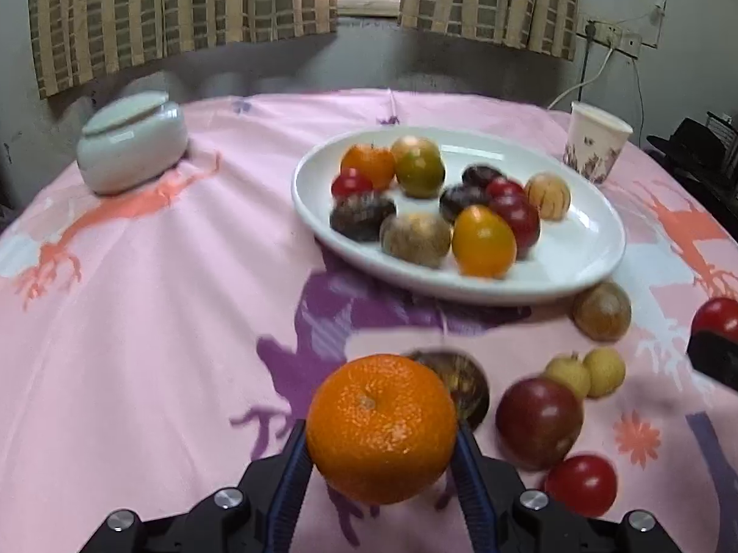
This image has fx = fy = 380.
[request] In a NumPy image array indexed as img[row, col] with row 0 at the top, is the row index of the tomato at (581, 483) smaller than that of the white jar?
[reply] no
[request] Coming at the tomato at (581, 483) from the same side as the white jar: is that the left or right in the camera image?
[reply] left
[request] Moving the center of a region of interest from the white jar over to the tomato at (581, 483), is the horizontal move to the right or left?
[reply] right
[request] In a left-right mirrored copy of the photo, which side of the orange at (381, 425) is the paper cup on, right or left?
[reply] left
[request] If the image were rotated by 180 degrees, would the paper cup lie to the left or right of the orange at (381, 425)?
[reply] left
